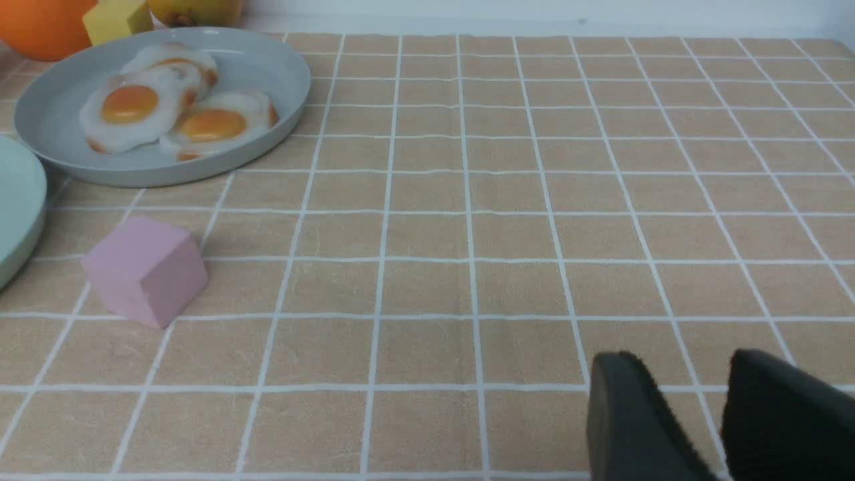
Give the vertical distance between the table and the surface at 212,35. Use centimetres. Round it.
2 cm
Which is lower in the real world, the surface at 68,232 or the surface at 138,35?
the surface at 68,232
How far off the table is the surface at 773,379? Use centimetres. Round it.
14 cm
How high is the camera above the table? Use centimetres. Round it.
22 cm
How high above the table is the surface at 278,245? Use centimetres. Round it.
0 cm
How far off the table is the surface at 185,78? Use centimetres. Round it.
2 cm
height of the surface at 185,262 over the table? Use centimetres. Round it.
2 cm
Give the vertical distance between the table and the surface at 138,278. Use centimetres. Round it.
3 cm
